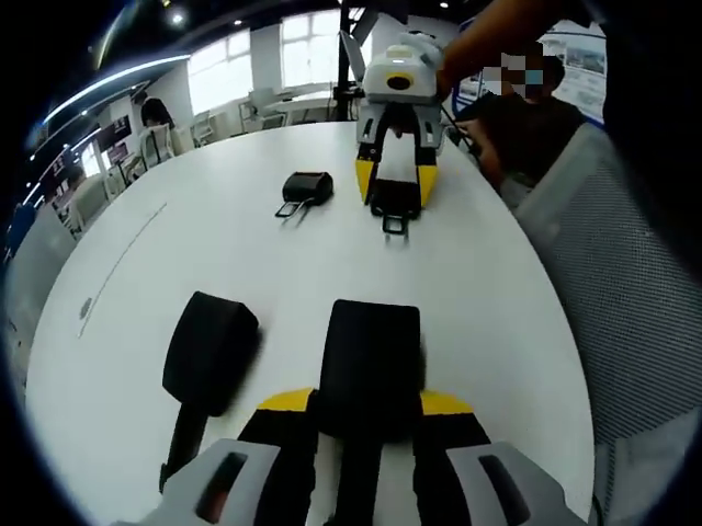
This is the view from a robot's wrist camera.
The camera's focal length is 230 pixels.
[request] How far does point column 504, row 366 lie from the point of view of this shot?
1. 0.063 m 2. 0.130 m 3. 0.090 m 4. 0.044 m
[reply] 2
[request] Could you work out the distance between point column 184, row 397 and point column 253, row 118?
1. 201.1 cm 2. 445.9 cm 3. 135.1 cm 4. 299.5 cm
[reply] 2
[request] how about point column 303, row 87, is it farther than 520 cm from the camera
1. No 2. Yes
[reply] 1
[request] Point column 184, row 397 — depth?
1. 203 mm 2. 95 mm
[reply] 2
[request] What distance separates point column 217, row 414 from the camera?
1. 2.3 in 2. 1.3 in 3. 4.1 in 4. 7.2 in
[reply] 3
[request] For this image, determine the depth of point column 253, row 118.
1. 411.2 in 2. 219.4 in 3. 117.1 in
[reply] 3
